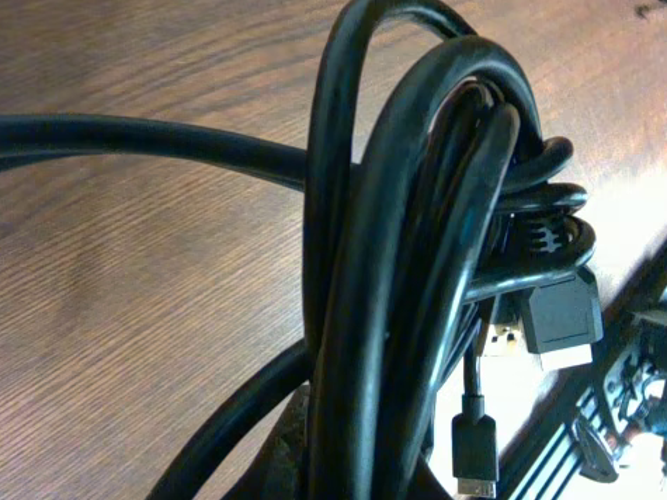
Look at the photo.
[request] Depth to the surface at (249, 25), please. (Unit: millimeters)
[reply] 228 millimeters
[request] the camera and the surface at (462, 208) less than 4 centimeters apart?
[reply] No
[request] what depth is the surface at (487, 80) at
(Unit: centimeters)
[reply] 9.8 centimeters
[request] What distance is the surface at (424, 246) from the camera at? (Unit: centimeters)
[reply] 7.8 centimeters
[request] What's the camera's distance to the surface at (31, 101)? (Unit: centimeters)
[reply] 18.2 centimeters
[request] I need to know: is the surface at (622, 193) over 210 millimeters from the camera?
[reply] Yes
